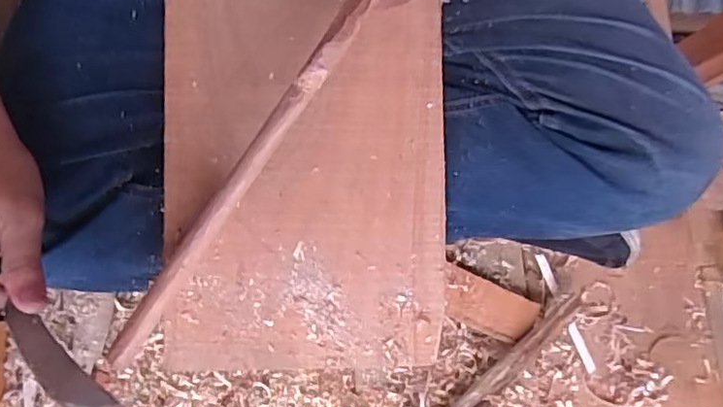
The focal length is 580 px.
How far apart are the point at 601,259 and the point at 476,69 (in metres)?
0.223

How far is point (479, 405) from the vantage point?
1.837ft

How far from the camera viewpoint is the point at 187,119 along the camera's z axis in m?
0.404

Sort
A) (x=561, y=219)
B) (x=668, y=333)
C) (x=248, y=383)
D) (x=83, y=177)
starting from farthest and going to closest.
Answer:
1. (x=668, y=333)
2. (x=248, y=383)
3. (x=561, y=219)
4. (x=83, y=177)

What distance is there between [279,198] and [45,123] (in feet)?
0.560

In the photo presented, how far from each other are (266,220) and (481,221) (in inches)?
6.69

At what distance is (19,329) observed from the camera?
291 mm

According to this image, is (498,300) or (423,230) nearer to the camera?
(423,230)

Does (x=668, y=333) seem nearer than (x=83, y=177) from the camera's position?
No

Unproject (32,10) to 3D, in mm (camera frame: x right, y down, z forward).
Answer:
(-254, -149, 420)

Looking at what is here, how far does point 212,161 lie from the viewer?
1.321ft

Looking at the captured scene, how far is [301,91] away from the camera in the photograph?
299mm

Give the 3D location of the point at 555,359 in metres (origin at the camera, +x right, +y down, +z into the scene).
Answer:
(0.186, 0.151, 0.591)

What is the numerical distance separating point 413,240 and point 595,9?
0.693ft

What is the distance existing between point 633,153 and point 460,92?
0.121 m

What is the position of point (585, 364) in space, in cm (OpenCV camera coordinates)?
(21.4, 15.5, 59.2)

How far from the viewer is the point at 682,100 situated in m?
0.405

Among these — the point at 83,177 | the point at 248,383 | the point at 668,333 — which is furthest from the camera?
the point at 668,333

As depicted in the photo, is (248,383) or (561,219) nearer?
(561,219)

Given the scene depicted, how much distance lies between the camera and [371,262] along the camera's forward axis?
418 mm

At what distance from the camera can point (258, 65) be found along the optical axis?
410mm

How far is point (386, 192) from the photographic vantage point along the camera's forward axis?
42.1 centimetres

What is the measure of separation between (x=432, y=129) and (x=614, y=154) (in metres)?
0.119
